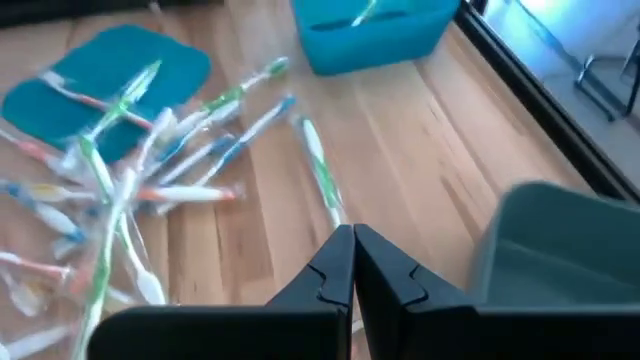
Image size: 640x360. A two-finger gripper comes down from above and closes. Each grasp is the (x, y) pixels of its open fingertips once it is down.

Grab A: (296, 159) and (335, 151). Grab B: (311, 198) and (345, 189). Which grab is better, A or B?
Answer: A

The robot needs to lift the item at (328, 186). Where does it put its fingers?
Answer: [[300, 158], [332, 151]]

